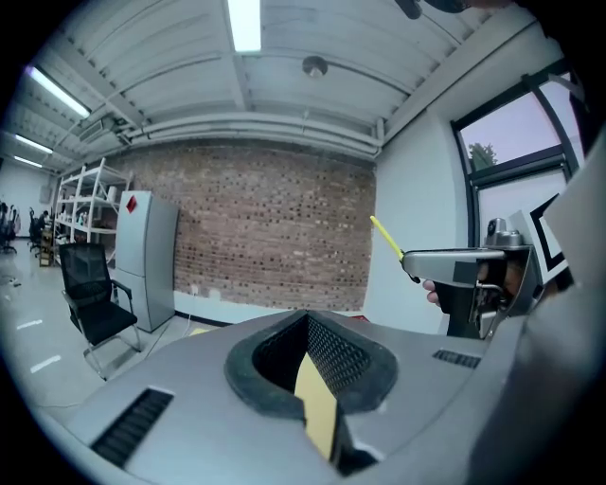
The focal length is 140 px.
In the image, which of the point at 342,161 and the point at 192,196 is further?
the point at 342,161

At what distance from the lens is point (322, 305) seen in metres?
1.742

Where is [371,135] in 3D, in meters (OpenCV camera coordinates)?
(0.898, -1.415, 1.570)

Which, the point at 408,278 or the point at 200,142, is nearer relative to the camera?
the point at 408,278

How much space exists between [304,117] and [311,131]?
178mm

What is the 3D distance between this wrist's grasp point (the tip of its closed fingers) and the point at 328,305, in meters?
1.850

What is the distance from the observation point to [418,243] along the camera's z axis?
109.8 cm

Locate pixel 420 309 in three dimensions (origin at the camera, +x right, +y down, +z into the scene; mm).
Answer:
(984, 586, 946)

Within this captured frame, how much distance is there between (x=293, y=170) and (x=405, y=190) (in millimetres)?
1330

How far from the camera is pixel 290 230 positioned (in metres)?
1.686

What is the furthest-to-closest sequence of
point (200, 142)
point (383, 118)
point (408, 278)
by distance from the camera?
point (200, 142)
point (383, 118)
point (408, 278)

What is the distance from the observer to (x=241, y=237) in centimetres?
160.3

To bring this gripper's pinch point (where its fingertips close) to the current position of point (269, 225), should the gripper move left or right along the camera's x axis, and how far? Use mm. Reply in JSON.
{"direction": "left", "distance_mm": 429}

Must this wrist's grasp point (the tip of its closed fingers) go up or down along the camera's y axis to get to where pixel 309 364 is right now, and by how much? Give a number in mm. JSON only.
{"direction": "down", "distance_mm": 424}

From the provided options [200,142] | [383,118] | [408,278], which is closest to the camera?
[408,278]

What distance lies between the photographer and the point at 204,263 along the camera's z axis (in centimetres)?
153.1

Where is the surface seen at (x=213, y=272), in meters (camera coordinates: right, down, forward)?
(-1.117, 0.390, 1.547)

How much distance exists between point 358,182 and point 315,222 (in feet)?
2.731

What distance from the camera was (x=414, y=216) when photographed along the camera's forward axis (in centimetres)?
116.2

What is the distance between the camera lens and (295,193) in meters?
1.692

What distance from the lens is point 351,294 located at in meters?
1.800

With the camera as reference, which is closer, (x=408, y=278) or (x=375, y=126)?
(x=408, y=278)

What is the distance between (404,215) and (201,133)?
8.606 ft

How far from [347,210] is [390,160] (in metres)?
0.866

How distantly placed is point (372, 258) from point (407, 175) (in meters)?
1.095

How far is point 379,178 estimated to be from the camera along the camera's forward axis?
5.792 ft

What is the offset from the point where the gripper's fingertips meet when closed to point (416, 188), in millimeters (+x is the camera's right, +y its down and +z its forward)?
(1071, -564, 1026)
